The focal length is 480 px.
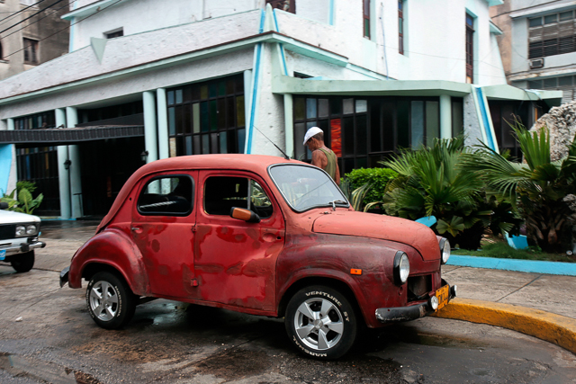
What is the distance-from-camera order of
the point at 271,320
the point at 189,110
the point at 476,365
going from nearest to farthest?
the point at 476,365
the point at 271,320
the point at 189,110

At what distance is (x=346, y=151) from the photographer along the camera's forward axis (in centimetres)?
1354

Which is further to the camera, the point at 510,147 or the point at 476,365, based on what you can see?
the point at 510,147

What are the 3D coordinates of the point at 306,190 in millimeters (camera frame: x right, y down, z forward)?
(176, -17, 4633)

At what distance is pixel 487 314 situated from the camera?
16.1ft

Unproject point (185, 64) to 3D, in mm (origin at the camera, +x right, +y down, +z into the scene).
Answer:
(-3341, -4180, 15852)

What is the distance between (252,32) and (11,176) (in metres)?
11.0

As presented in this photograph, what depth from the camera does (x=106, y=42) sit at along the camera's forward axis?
18.1m

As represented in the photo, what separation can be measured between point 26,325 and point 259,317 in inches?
98.9

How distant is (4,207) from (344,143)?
334 inches

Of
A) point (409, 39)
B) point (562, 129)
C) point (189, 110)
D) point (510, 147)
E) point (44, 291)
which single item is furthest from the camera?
point (409, 39)

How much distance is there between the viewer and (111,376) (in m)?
3.71

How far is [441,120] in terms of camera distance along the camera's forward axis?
40.7ft

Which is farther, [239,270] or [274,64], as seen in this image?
[274,64]

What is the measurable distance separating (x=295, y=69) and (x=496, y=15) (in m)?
18.3

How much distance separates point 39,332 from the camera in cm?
496

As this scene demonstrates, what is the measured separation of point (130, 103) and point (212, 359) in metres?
17.0

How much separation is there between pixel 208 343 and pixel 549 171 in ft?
16.7

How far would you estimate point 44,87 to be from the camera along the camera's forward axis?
20344 mm

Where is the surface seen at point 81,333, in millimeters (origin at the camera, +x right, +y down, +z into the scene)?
(-2088, 1428, 4898)

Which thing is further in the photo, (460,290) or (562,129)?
(562,129)

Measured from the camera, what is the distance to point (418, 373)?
366 centimetres

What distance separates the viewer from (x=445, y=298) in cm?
420
